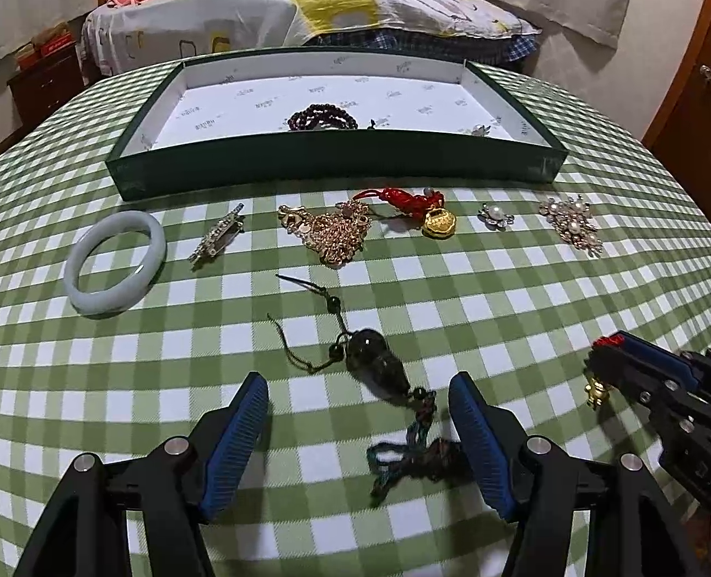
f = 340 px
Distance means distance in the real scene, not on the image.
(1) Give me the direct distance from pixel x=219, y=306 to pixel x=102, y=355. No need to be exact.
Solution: 67 millimeters
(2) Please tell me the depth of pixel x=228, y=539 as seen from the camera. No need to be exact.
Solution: 93 millimeters
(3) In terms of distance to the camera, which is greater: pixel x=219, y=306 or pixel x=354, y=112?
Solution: pixel x=354, y=112
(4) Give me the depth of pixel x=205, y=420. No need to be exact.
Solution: 87 millimeters
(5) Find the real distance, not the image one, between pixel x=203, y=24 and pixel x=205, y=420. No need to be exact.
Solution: 866 millimeters
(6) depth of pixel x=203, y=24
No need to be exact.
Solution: 555 millimeters
